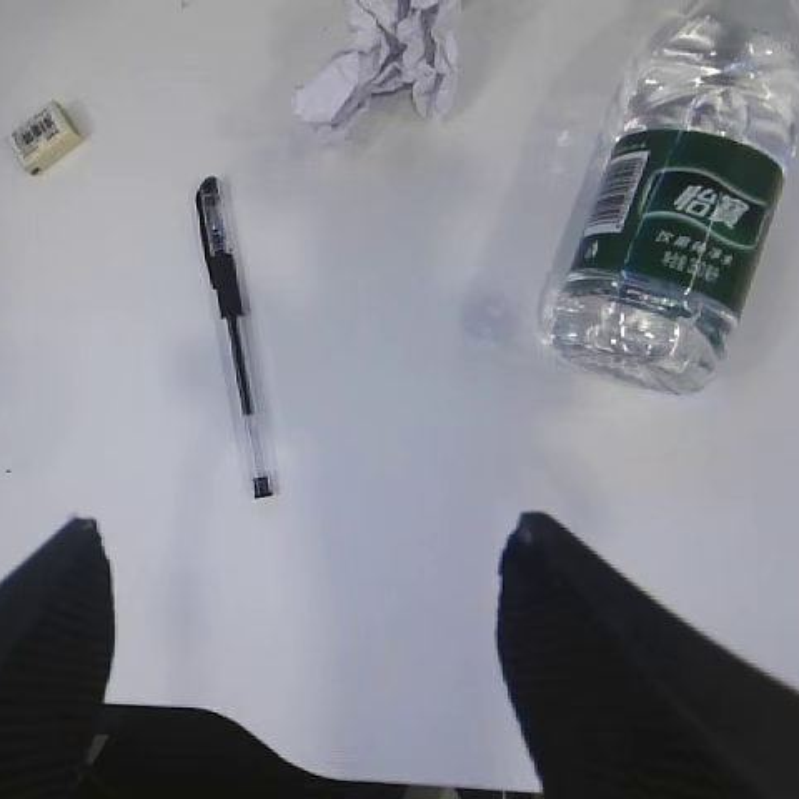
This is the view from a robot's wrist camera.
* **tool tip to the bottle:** 216 mm
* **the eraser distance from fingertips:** 342 mm
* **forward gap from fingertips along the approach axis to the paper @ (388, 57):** 259 mm
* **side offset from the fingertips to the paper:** 41 mm right
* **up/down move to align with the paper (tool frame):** 50 mm up
